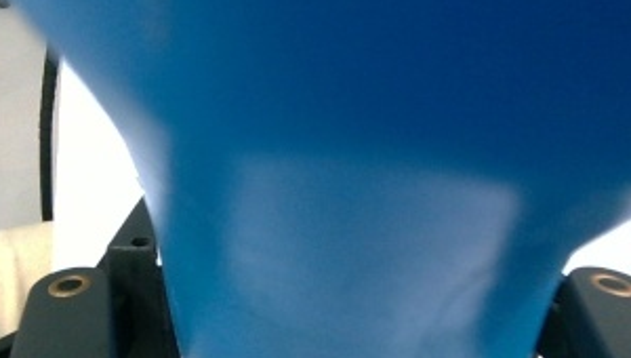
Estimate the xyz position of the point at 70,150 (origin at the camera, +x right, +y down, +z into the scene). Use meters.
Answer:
(-0.138, -0.016, 0.244)

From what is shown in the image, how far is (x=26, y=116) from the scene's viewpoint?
56.09 inches

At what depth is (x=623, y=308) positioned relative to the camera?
73mm

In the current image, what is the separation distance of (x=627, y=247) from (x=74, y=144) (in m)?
0.27

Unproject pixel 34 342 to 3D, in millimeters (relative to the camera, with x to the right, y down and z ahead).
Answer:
(-38, 22, 58)

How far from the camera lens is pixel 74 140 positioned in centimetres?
25.0

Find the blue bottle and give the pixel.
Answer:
(352, 241)

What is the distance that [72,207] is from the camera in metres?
0.21

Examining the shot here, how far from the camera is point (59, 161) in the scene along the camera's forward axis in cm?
23.8

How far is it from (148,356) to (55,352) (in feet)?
0.08

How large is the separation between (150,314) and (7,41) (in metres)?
2.24

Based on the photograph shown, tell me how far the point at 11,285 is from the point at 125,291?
32.9 centimetres

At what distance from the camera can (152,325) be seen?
7.9 centimetres

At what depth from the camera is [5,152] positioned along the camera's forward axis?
50.85 inches

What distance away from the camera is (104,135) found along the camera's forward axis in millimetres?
253

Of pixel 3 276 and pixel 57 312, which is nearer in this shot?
pixel 57 312
